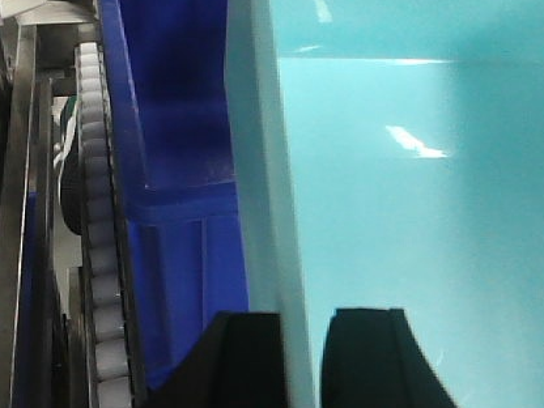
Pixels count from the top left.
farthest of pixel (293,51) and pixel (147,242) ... Pixel (147,242)
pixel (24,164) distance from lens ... 27.0 in
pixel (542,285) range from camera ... 8.9 in
